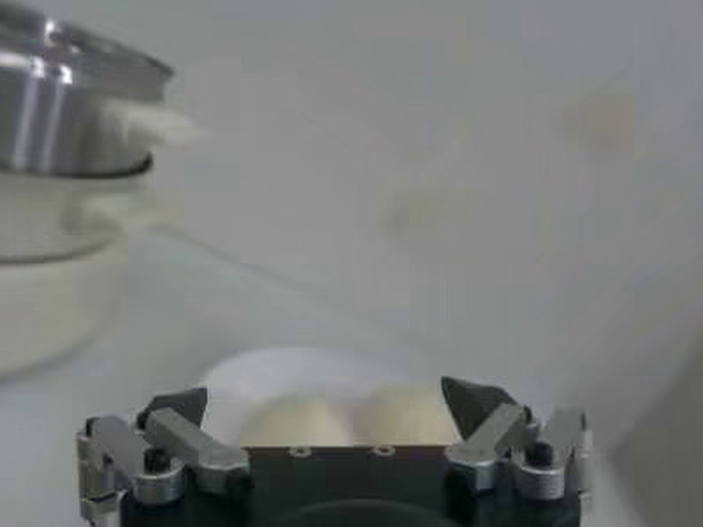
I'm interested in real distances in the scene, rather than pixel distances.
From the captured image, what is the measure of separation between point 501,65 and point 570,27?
7.9 centimetres

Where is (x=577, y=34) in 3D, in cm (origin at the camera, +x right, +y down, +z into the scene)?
(24.2, -24.8, 64.4)

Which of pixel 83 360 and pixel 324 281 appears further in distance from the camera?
pixel 324 281

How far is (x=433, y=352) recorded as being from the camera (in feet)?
2.391

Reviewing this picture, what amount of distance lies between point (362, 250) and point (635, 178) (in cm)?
31.4

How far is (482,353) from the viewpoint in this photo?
2.374 ft

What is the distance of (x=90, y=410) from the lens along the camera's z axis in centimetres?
36.3

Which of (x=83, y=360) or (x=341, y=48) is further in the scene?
(x=341, y=48)

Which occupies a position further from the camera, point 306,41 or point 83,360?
point 306,41

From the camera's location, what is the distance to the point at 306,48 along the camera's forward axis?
684 millimetres

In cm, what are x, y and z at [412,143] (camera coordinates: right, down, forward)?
(6.9, -14.0, 68.4)

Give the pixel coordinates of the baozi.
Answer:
[297,417]

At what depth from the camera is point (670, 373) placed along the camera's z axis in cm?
70.6

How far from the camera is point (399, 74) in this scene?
673 mm

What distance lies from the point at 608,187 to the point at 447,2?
274mm

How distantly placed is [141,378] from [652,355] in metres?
0.581

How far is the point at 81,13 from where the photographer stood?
0.704 meters

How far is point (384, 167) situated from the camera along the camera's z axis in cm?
69.2
